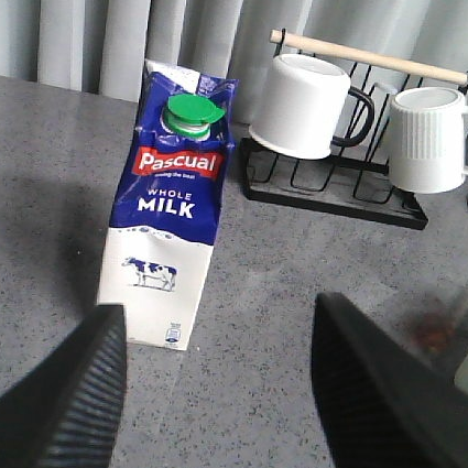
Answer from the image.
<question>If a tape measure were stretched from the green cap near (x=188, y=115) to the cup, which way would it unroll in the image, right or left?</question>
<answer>right</answer>
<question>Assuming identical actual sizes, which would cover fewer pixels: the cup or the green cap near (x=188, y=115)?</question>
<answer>the cup</answer>
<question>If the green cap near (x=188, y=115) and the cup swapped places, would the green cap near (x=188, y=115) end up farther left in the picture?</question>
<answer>no</answer>
